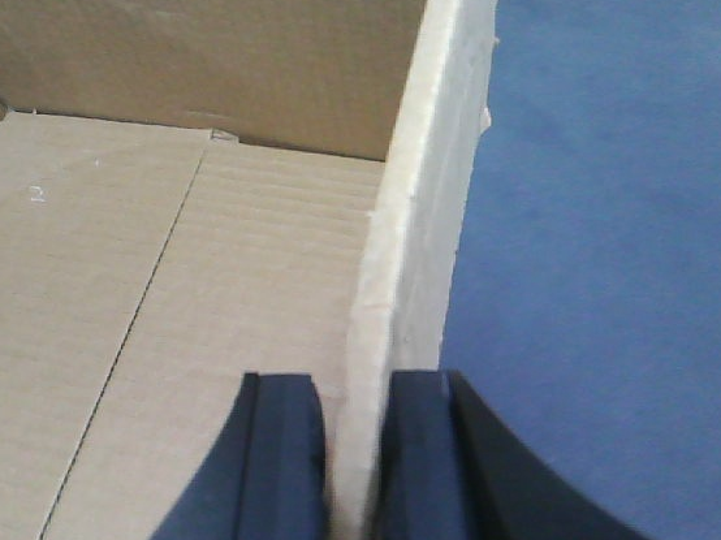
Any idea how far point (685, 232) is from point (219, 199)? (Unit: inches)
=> It comes to 17.7 in.
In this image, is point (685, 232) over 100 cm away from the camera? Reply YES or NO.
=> NO
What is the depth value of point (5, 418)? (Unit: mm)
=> 299 mm from the camera.
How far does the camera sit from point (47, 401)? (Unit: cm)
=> Around 30.1 cm.
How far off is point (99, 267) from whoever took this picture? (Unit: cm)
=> 33.1 cm, roughly.
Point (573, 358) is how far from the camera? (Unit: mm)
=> The camera is 529 mm from point (573, 358).
